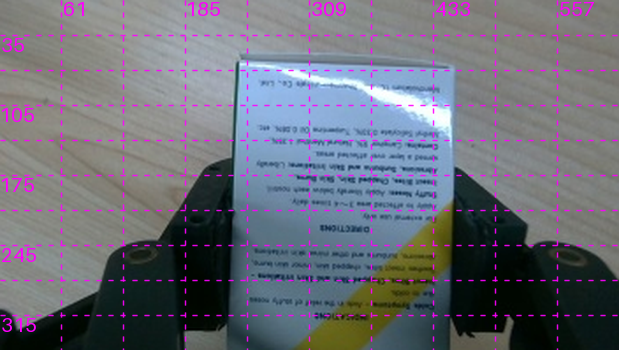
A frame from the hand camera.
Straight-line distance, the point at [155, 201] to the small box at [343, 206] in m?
0.091
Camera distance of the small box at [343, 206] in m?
0.082
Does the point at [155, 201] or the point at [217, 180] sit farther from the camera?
point at [155, 201]
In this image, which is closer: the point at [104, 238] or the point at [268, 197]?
point at [268, 197]
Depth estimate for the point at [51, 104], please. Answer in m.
0.145
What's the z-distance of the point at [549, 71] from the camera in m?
0.156
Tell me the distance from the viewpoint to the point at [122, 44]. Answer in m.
0.148
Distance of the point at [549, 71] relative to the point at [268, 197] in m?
0.138
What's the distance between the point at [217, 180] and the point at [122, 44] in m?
0.095
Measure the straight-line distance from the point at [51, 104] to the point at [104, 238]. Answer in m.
0.057
